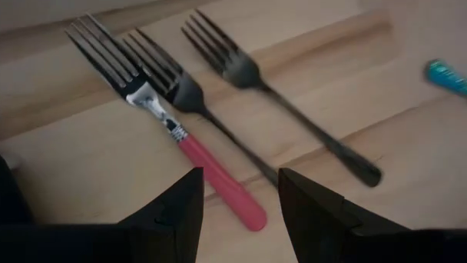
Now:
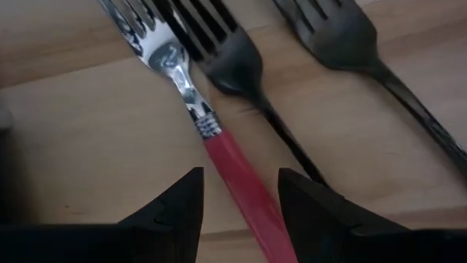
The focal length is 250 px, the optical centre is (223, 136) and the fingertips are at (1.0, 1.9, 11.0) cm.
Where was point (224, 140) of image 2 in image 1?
[190, 139]
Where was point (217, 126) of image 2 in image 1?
[185, 132]
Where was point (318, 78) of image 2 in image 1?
[234, 95]
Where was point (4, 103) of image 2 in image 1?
[11, 148]
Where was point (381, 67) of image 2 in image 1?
[265, 84]
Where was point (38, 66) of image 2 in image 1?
[41, 116]
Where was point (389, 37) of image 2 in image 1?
[265, 67]
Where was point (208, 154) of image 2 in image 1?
[180, 152]
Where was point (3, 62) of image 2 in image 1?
[11, 118]
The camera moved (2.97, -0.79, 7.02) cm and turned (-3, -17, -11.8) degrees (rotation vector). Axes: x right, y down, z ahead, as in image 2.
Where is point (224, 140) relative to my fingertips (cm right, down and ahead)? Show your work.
In image 1: (190, 139)
Lens distortion: small
With the camera's turn undone = (190, 139) rotated by (3, 17, 11.8) degrees = (266, 127)
Disparity in x = 266 - 224 = 42 px
Pixels from centre = 266 - 223 = 43 px
Depth = (focal length · move right - pixels from centre · move ahead) / disparity = (250 · 2.97 - 43 · 7.02) / 42 = (742.5 - 301.86) / 42 = 440.64 / 42 = 10.5 cm
Right of the camera = (x - centre x) · depth / focal length = (224 - 223) · 10.5 / 250 = 0.0 cm
Down from the camera = (y - centre y) · depth / focal length = (140 - 136) · 10.5 / 250 = 0.2 cm
Offset = (right, down, depth) - fingertips = (0.0, 0.2, 10.5) - (1.0, 1.9, 11.0) = (-1.0, -1.7, -0.5) cm
Between the fingers? no
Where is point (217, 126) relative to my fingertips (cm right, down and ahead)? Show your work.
In image 1: (185, 132)
Lens distortion: small
With the camera's turn undone = (185, 132) rotated by (3, 17, 11.8) degrees = (262, 119)
Disparity in x = 262 - 217 = 45 px
Pixels from centre = 262 - 223 = 39 px
Depth = (focal length · move right - pixels from centre · move ahead) / disparity = (250 · 2.97 - 39 · 7.02) / 45 = (742.5 - 273.78) / 45 = 468.72 / 45 = 10.4 cm
Right of the camera = (x - centre x) · depth / focal length = (217 - 223) · 10.4 / 250 = -0.2 cm
Down from the camera = (y - centre y) · depth / focal length = (126 - 136) · 10.4 / 250 = -0.4 cm
Offset = (right, down, depth) - fingertips = (-0.2, -0.4, 10.4) - (1.0, 1.9, 11.0) = (-1.2, -2.3, -0.6) cm
Between the fingers? no
